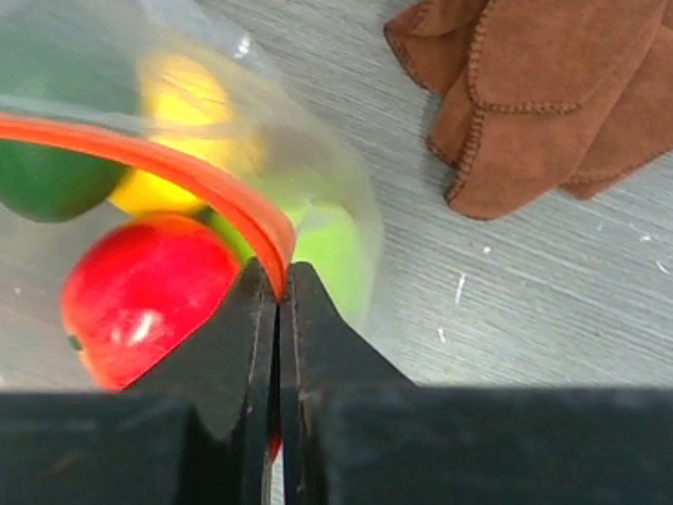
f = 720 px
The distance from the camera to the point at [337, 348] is 9.7 cm.
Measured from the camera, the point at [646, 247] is 39.8 cm away.
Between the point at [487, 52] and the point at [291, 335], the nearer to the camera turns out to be the point at [291, 335].
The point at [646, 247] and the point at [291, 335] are 34.2 cm apart.
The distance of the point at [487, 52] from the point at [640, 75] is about 7.9 cm.
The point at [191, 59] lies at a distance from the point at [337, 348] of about 30.6 cm.
